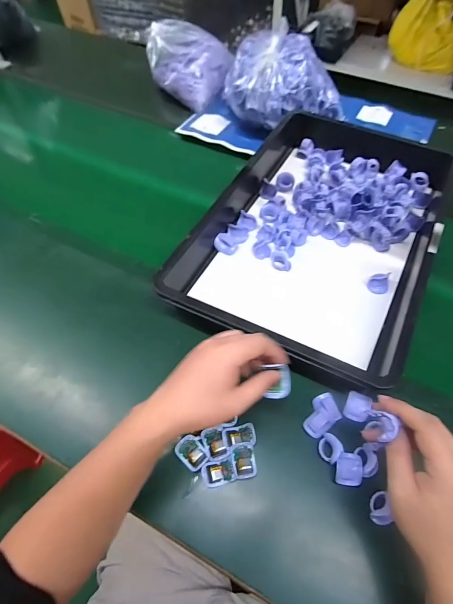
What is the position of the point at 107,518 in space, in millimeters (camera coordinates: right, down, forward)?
(-120, 221, 321)

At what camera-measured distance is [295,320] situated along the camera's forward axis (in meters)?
0.557

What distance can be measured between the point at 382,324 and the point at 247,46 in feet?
2.322

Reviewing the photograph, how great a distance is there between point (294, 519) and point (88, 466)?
1.057 feet

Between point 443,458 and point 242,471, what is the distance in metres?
0.232

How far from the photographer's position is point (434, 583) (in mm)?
257

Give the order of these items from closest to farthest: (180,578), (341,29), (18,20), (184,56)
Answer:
(180,578) → (184,56) → (18,20) → (341,29)

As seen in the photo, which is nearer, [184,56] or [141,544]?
[141,544]

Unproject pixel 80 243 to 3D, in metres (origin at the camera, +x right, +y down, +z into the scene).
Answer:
(-0.285, -0.109, 0.685)

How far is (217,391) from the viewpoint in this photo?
322 millimetres

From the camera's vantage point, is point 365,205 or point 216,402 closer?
point 216,402

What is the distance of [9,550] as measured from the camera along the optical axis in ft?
0.962

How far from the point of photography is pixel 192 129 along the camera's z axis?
872 millimetres

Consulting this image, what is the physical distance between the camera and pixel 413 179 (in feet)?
2.282

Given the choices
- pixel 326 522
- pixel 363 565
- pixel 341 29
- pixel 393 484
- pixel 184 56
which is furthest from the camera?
pixel 341 29

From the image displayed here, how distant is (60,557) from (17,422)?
0.426 m

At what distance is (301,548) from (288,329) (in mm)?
326

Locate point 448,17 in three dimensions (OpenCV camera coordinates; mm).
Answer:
(1211, -1522, 1885)

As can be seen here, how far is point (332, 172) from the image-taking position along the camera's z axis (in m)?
0.721

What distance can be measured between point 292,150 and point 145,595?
2.923 feet

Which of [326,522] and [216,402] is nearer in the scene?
[216,402]

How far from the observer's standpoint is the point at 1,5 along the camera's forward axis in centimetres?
108.2

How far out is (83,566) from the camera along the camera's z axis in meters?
0.313
